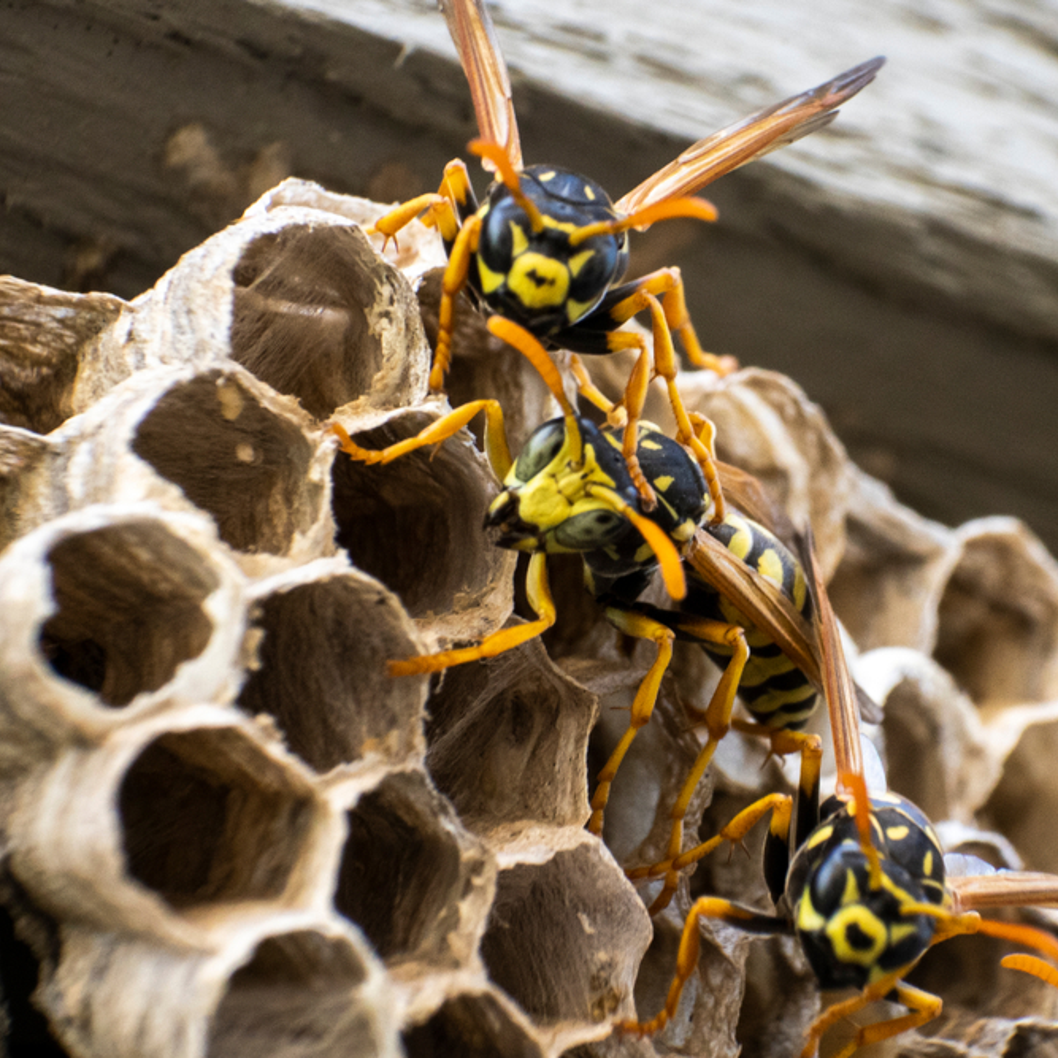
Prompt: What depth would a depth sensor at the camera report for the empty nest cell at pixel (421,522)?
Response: Around 38 mm.

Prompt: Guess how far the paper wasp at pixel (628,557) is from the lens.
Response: Around 38 mm.

